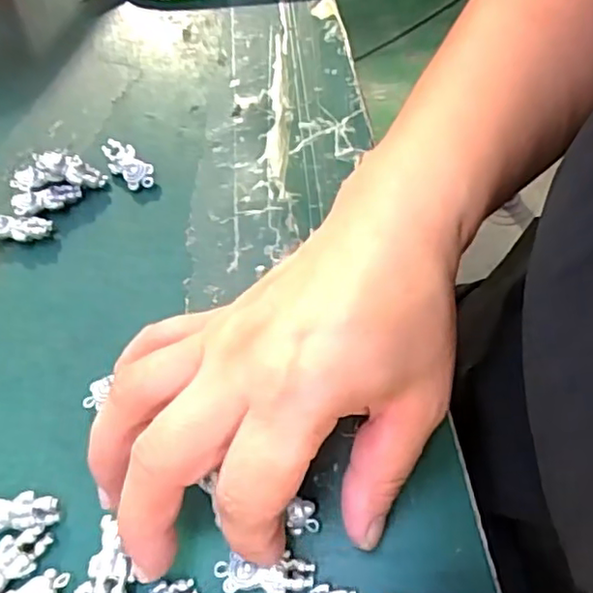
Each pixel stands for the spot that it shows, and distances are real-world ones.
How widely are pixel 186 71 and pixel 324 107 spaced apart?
8.1 cm

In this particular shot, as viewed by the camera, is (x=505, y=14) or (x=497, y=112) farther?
(x=505, y=14)

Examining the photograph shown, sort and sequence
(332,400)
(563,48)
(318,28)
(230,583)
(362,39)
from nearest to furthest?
(332,400), (230,583), (563,48), (318,28), (362,39)

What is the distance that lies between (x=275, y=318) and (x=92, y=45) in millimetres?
246

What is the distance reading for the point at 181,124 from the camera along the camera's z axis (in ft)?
1.070

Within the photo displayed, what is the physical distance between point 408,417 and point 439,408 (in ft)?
0.035

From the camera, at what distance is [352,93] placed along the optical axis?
0.324 metres

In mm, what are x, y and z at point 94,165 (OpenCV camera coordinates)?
(-97, -63, 308)

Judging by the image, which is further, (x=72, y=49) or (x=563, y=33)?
(x=72, y=49)

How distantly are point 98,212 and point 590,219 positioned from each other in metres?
0.221

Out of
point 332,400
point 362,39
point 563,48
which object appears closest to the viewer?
point 332,400

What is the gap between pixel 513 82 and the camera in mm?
249

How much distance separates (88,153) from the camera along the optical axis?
311 mm

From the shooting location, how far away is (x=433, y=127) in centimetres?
23.8

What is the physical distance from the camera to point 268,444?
181 mm

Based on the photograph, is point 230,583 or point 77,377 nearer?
point 230,583

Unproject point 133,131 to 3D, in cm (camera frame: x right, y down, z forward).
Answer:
(-8.1, -8.4, 32.1)

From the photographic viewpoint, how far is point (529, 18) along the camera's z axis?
0.849 ft

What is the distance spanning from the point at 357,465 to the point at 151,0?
0.298 meters

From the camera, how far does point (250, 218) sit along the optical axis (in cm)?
29.1

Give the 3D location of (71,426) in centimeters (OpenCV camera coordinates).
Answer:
(-8.7, 5.0, 25.4)

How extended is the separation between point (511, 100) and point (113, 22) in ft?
0.778

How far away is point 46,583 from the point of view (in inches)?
8.82
